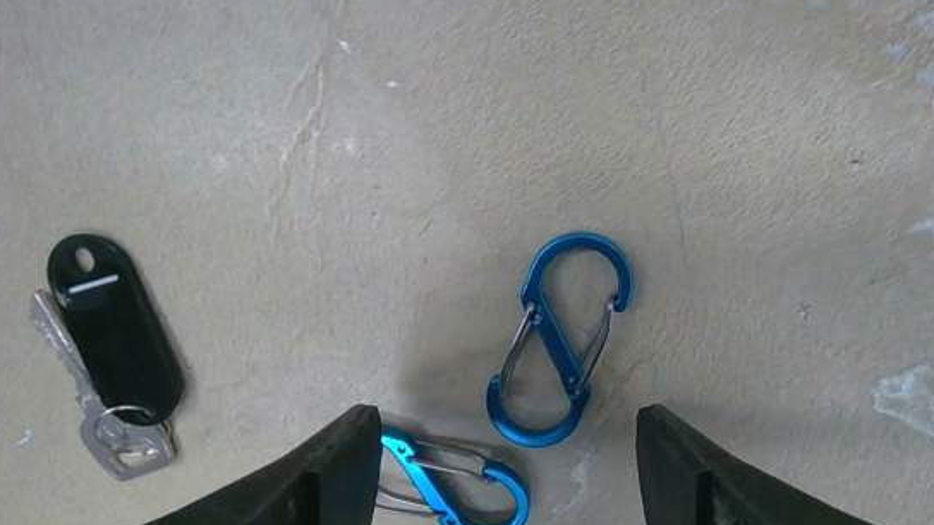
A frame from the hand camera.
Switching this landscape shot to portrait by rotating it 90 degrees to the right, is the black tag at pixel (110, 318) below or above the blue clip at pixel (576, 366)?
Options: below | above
above
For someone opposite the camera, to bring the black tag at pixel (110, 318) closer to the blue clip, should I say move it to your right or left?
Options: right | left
left
